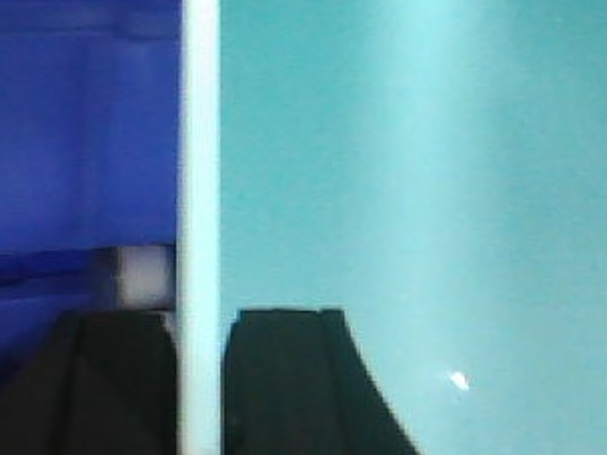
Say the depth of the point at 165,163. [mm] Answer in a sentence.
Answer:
Relative to the camera, the point at 165,163 sits at a depth of 414 millimetres.
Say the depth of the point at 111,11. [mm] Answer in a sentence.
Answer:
Relative to the camera, the point at 111,11 sits at a depth of 325 millimetres.
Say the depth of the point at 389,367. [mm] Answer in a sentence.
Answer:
Relative to the camera, the point at 389,367 sits at a depth of 224 millimetres.
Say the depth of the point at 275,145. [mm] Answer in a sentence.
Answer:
Relative to the camera, the point at 275,145 sits at a depth of 226 millimetres.
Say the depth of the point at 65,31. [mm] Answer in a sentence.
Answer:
Relative to the camera, the point at 65,31 sits at a depth of 329 millimetres.
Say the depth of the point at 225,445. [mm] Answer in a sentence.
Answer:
Relative to the camera, the point at 225,445 sits at a depth of 95 millimetres.
